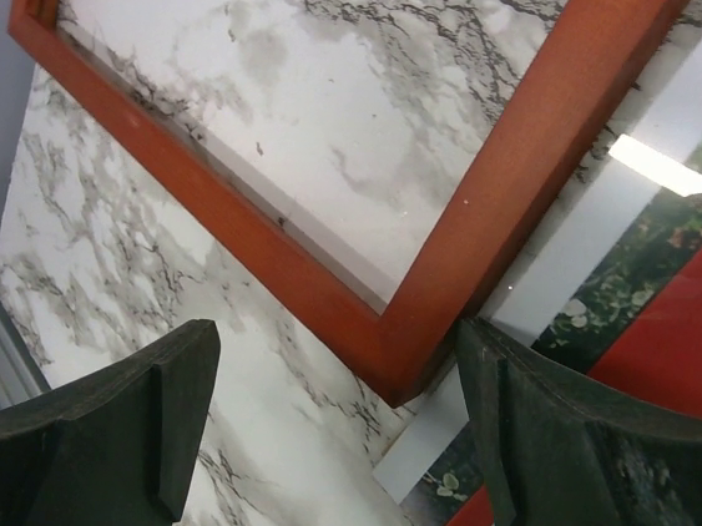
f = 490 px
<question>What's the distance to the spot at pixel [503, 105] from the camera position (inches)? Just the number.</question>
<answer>5.8</answer>
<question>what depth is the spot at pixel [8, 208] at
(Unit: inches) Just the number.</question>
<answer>14.5</answer>
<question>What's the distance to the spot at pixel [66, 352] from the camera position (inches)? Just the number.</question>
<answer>12.8</answer>
